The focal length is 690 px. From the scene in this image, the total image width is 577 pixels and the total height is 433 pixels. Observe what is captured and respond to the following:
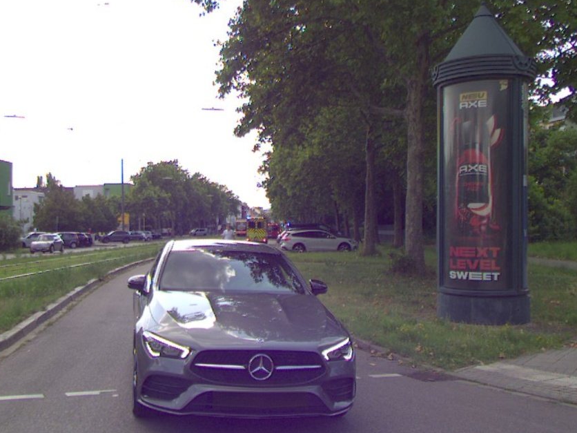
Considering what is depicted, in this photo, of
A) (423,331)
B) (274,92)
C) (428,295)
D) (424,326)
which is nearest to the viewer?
(423,331)

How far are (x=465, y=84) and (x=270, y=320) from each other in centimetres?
811

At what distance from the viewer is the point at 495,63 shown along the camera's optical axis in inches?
467

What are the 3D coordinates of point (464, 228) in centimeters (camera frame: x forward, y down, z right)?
(1221, 20, 294)

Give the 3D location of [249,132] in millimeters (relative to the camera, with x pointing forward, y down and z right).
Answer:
(27956, -3305, -1645)

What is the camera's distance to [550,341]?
10220 millimetres

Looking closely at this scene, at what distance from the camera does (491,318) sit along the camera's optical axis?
11959 mm

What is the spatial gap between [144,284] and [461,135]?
753 cm

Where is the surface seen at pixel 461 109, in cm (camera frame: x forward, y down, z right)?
(1224, -176, 290)

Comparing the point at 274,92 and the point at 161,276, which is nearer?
the point at 161,276

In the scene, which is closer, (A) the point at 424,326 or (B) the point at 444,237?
(A) the point at 424,326

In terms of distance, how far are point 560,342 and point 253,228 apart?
64.2 meters

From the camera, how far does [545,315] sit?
1349cm

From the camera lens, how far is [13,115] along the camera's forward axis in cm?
3896

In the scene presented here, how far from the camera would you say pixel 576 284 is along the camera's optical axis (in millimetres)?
18405

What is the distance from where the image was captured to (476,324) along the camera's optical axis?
35.9 ft

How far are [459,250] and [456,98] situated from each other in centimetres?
251

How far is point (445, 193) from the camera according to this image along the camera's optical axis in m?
12.6

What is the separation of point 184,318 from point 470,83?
8.43 m

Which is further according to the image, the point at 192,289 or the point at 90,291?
the point at 90,291

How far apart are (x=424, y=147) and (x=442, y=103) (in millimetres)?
7098

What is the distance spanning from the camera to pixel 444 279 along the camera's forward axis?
41.4ft

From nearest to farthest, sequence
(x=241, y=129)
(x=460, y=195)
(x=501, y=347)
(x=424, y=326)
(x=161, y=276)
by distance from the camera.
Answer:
(x=161, y=276)
(x=501, y=347)
(x=424, y=326)
(x=460, y=195)
(x=241, y=129)
